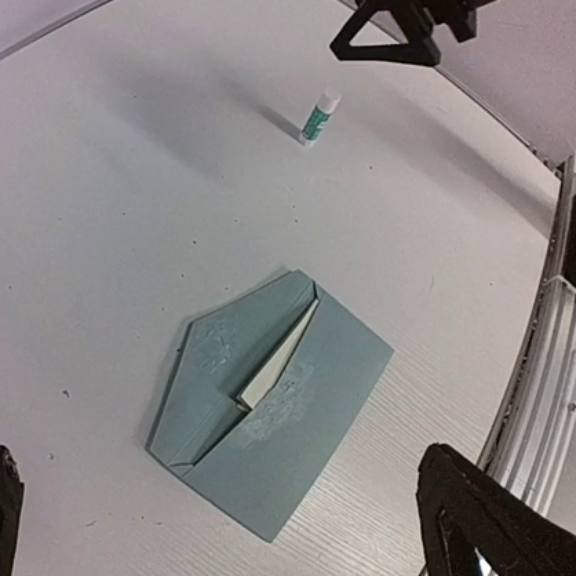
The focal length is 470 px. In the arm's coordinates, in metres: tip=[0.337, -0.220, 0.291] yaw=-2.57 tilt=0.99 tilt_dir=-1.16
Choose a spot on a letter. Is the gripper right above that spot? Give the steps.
Letter: pixel (280, 356)
Where the gripper would land: (139, 482)
Error right in the image ≈ 0.118 m
Error up in the image ≈ 0.113 m
Image right, in the arm's axes = (cos(yaw), sin(yaw)) = (cos(-2.57), sin(-2.57)) = (-0.841, -0.541)
Image up, in the arm's axes = (-sin(yaw), cos(yaw)) = (0.541, -0.841)
Move = error right × image right + error up × image up = 0.118 × (-0.841, -0.541) + 0.113 × (0.541, -0.841) = (-0.038, -0.159) m
New position = tip + move = (0.337, -0.220) + (-0.038, -0.159) = (0.299, -0.379) m
Length of the move = √((-0.038)² + (-0.159)²) = 0.163 m
Lined up (within 0.02 m)? 0.163 ≥ 0.02, so no
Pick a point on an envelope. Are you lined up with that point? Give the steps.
Envelope: pixel (319, 412)
Where the gripper would land: (139, 482)
Error right in the image ≈ 0.155 m
Error up in the image ≈ 0.063 m
Image right, in the arm's axes = (cos(yaw), sin(yaw)) = (cos(-2.57), sin(-2.57)) = (-0.841, -0.541)
Image up, in the arm's axes = (-sin(yaw), cos(yaw)) = (0.541, -0.841)
Move = error right × image right + error up × image up = 0.155 × (-0.841, -0.541) + 0.063 × (0.541, -0.841) = (-0.096, -0.137) m
New position = tip + move = (0.337, -0.220) + (-0.096, -0.137) = (0.241, -0.357) m
Length of the move = √((-0.096)² + (-0.137)²) = 0.167 m
Lined up (within 0.02 m)? 0.167 ≥ 0.02, so no
